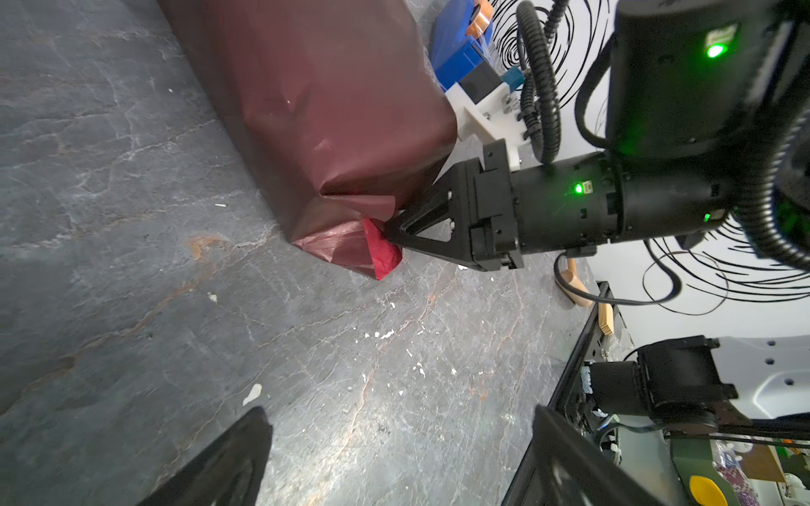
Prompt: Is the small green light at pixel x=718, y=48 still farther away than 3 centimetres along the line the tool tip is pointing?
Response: yes

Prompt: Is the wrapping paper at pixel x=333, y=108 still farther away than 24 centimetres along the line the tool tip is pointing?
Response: no

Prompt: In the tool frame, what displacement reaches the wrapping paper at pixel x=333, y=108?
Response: left 0.038 metres, up 0.086 metres and forward 0.112 metres

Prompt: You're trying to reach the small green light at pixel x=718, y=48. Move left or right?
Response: right

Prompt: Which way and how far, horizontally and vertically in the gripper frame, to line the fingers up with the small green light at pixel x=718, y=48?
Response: right 0.116 metres and up 0.105 metres

